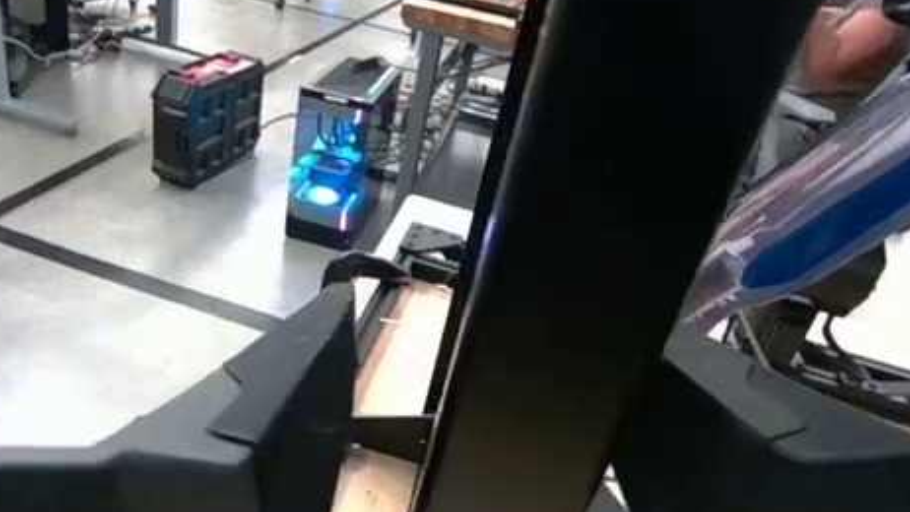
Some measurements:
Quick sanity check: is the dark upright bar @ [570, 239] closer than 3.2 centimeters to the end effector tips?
No
